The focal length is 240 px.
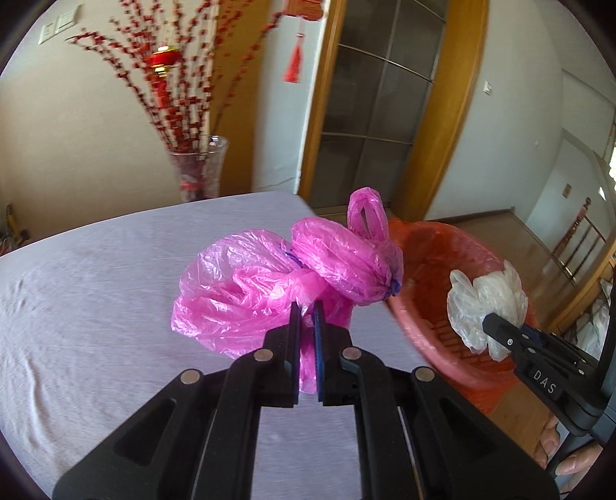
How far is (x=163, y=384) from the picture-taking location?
0.455 feet

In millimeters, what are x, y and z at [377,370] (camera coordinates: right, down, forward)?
(22, 37, 65)

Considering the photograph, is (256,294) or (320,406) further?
(320,406)

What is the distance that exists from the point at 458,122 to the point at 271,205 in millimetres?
1413

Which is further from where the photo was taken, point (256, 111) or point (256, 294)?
point (256, 111)

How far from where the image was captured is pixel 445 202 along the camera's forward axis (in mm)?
1607

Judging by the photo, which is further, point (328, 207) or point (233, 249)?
point (328, 207)

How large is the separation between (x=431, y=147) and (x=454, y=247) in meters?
1.29

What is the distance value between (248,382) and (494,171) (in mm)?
2524

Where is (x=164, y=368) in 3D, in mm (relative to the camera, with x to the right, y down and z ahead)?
(-115, 95, 149)

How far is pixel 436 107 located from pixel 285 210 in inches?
58.59

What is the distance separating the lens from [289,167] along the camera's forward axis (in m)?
0.92

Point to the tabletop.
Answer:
[96, 300]

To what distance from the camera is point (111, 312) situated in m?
0.17

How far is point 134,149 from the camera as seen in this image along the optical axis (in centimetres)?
59.7

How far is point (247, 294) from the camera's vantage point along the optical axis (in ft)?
0.41

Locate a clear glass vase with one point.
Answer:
(200, 169)

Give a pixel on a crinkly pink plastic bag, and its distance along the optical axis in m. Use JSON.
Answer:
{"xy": [270, 292], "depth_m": 0.120}

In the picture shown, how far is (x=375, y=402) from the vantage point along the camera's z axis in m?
0.05

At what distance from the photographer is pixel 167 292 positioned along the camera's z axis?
0.673 ft
